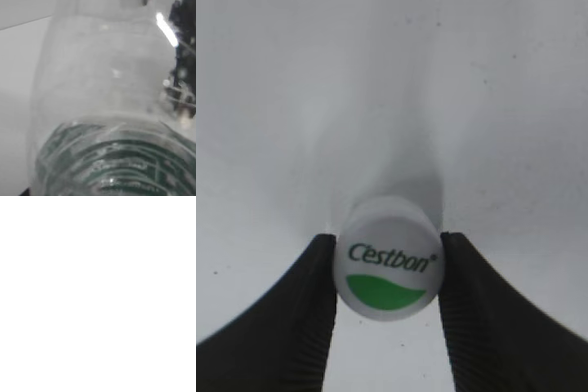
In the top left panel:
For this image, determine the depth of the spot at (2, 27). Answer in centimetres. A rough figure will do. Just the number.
56
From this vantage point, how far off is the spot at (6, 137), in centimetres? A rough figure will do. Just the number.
26
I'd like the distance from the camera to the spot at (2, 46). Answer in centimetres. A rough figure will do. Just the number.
47
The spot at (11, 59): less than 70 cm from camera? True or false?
true
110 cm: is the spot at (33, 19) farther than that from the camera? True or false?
false
